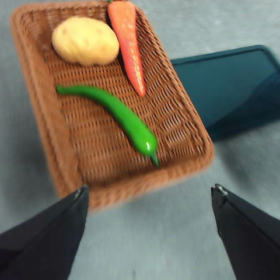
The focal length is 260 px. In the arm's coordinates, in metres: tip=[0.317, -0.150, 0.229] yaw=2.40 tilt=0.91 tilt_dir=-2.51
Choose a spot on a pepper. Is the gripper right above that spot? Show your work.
Pepper: at (125, 118)
Spot straight below the gripper: (108, 253)
Offset right in the image ≈ 0.005 m
Offset up in the image ≈ 0.158 m
Image right, in the arm's axes = (cos(yaw), sin(yaw)) = (cos(2.40), sin(2.40)) = (-0.737, 0.675)
Image up, in the arm's axes = (-sin(yaw), cos(yaw)) = (-0.675, -0.737)
Move = offset right × image right + offset up × image up = 0.005 × (-0.737, 0.675) + 0.158 × (-0.675, -0.737) = (-0.110, -0.113) m
Goal = tip + move = (0.317, -0.150) + (-0.110, -0.113) = (0.207, -0.263) m
Length of the move = √((-0.110)² + (-0.113)²) = 0.158 m
Lined up (within 0.02 m)? 0.158 ≥ 0.02, so no
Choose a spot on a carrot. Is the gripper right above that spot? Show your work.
Carrot: at (130, 41)
Spot straight below the gripper: (108, 253)
Offset right in the image ≈ 0.003 m
Offset up in the image ≈ 0.279 m
Image right, in the arm's axes = (cos(yaw), sin(yaw)) = (cos(2.40), sin(2.40)) = (-0.737, 0.675)
Image up, in the arm's axes = (-sin(yaw), cos(yaw)) = (-0.675, -0.737)
Move = offset right × image right + offset up × image up = 0.003 × (-0.737, 0.675) + 0.279 × (-0.675, -0.737) = (-0.191, -0.204) m
Goal = tip + move = (0.317, -0.150) + (-0.191, -0.204) = (0.126, -0.354) m
Length of the move = √((-0.191)² + (-0.204)²) = 0.279 m
Lined up (within 0.02 m)? 0.279 ≥ 0.02, so no
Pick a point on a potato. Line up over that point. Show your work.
Potato: at (85, 39)
Spot straight below the gripper: (108, 253)
Offset right in the image ≈ -0.058 m
Offset up in the image ≈ 0.257 m
Image right, in the arm's axes = (cos(yaw), sin(yaw)) = (cos(2.40), sin(2.40)) = (-0.737, 0.675)
Image up, in the arm's axes = (-sin(yaw), cos(yaw)) = (-0.675, -0.737)
Move = offset right × image right + offset up × image up = -0.058 × (-0.737, 0.675) + 0.257 × (-0.675, -0.737) = (-0.131, -0.229) m
Goal = tip + move = (0.317, -0.150) + (-0.131, -0.229) = (0.186, -0.379) m
Length of the move = √((-0.131)² + (-0.229)²) = 0.264 m
Lined up to begin with (within 0.02 m)? 0.264 ≥ 0.02, so no
